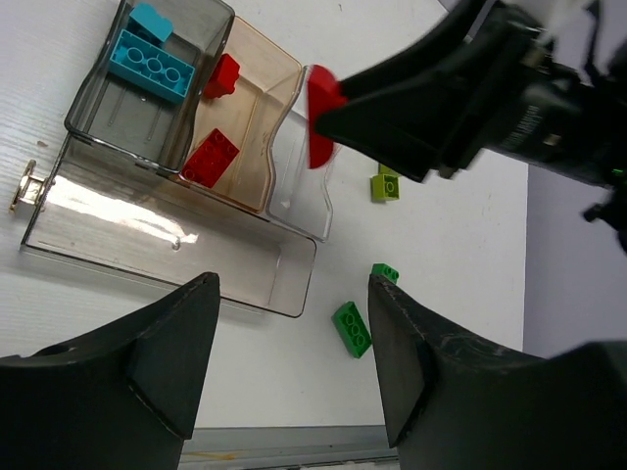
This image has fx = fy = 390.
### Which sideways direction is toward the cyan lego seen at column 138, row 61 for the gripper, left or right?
left

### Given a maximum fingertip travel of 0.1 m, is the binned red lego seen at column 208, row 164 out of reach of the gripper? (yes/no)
yes

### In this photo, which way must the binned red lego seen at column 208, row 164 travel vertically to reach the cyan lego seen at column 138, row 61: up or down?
up

